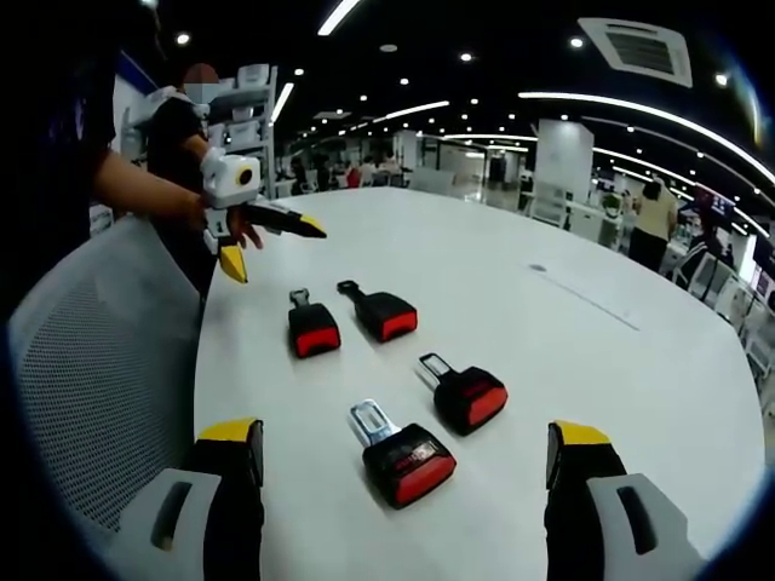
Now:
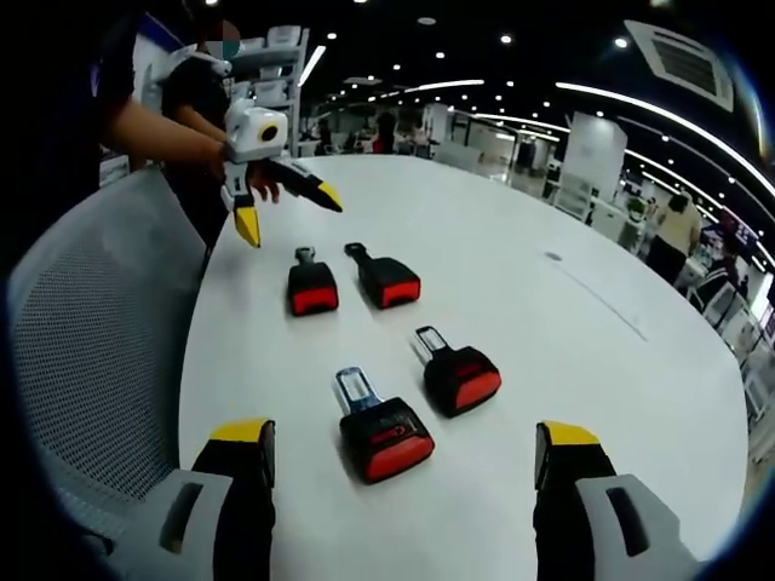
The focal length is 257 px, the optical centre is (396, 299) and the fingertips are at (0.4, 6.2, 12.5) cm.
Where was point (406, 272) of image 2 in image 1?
[401, 305]
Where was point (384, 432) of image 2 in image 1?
[406, 457]
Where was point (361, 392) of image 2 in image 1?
[377, 424]
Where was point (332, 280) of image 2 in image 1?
[331, 319]
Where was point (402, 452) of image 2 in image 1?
[427, 473]
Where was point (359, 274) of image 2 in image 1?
[355, 310]
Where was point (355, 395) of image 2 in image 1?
[372, 427]
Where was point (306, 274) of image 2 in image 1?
[305, 316]
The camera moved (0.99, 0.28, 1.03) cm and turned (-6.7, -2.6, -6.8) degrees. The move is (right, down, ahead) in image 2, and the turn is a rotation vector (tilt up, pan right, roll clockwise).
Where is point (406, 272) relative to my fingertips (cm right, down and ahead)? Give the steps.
In image 1: (401, 305)
Lens distortion: small
Corrected for the turn = (401, 305) rotated by (6.7, 2.6, 6.8) degrees = (414, 276)
Parallax in x = 414 - 406 = 8 px, too small to triangulate
Depth: about 28.0 cm
Right of the camera = (x - centre x) * depth / focal length = (406 - 396) * 28.0 / 257 = 1.1 cm
Down from the camera = (y - centre y) * depth / focal length = (272 - 299) * 28.0 / 257 = -2.9 cm
Offset = (right, down, depth) - fingertips = (1.1, -2.9, 28.0) - (0.4, 6.2, 12.5) = (0.7, -9.1, 15.5) cm
Would closing now pinch that exact spot? no
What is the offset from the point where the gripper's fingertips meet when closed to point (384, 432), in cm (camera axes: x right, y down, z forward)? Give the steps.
In image 1: (406, 457)
Lens distortion: large, but it mostly cancels out here
Corrected for the turn = (406, 457) rotated by (6.7, 2.6, 6.8) degrees = (401, 419)
Parallax in x = 401 - 384 = 17 px
Pixels from centre = 401 - 396 = 5 px
Depth = (focal length * move right - pixels from centre * move ahead) / parallax = (257 * 0.99 - 5 * 1.03) / 17 = (254.43 - 5.15) / 17 = 249.28 / 17 = 14.7 cm
Right of the camera: about -0.8 cm
Down from the camera: about 8.4 cm
Offset = (right, down, depth) - fingertips = (-0.8, 8.4, 14.7) - (0.4, 6.2, 12.5) = (-1.2, 2.2, 2.2) cm
Would closing now pinch that exact spot? no
